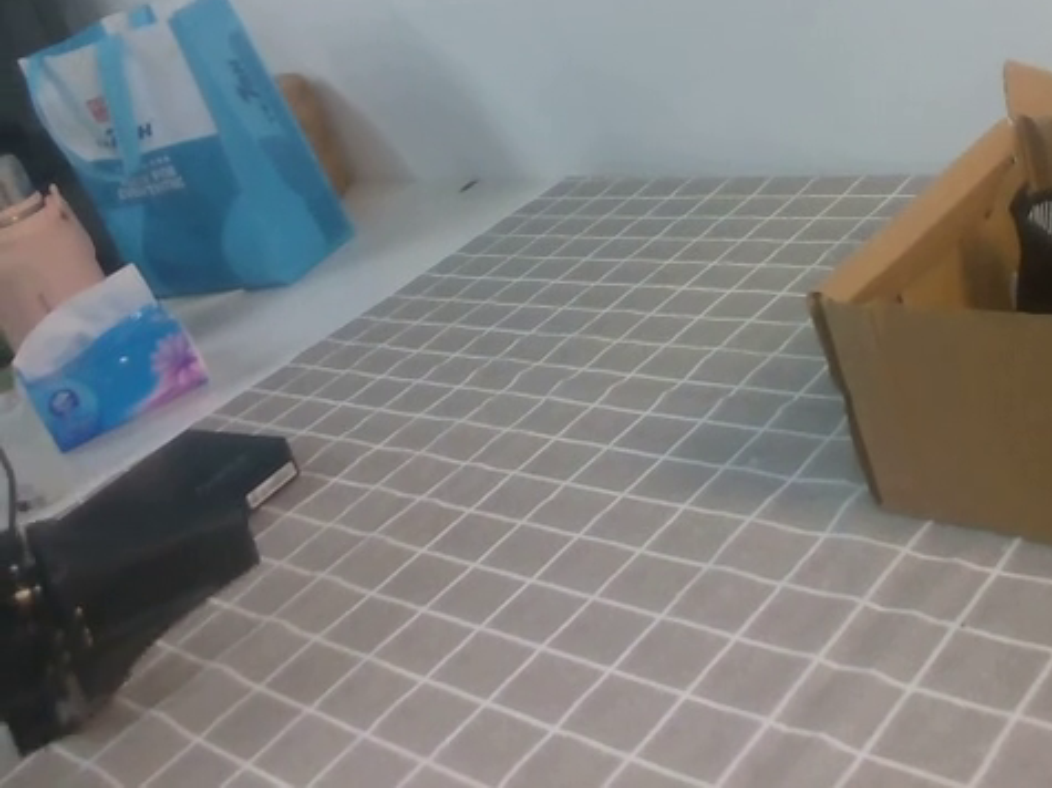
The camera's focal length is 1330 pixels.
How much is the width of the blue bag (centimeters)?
~23.0 cm
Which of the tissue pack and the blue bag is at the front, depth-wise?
the tissue pack
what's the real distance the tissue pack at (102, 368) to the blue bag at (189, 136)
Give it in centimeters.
~26.9 cm
